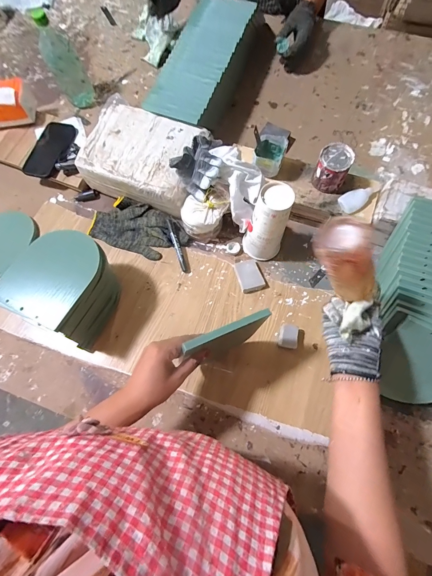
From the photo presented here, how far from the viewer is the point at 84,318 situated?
1.748ft

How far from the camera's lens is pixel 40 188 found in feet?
2.478

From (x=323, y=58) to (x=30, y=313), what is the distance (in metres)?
0.993

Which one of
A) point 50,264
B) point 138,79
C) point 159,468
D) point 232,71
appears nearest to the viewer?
point 159,468

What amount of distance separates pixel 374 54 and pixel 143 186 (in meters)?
0.784

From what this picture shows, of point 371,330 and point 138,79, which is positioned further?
point 138,79

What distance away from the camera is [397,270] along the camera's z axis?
484 mm

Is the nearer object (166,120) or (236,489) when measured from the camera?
(236,489)

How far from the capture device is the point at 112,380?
564 mm

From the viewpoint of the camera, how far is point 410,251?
1.611 ft

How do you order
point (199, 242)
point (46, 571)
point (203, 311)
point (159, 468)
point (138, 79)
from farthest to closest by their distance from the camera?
point (138, 79), point (199, 242), point (203, 311), point (159, 468), point (46, 571)

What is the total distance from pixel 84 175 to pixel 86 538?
0.705 m

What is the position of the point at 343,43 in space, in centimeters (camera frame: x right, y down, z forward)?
(37.1, -70.9, 83.1)

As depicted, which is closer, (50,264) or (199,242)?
(50,264)

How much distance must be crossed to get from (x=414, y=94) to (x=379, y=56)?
158 millimetres

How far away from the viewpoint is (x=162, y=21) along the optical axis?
84.8cm

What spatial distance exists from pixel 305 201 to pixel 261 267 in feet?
0.560

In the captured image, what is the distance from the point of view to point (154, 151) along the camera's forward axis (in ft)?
2.101

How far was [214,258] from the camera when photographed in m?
0.663

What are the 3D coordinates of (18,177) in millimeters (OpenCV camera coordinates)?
(-519, -289, 752)

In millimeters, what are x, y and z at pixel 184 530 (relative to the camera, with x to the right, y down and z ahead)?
(-20, 153, 182)

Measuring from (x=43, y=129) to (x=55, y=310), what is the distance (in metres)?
0.588

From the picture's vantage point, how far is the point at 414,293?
46.6 centimetres
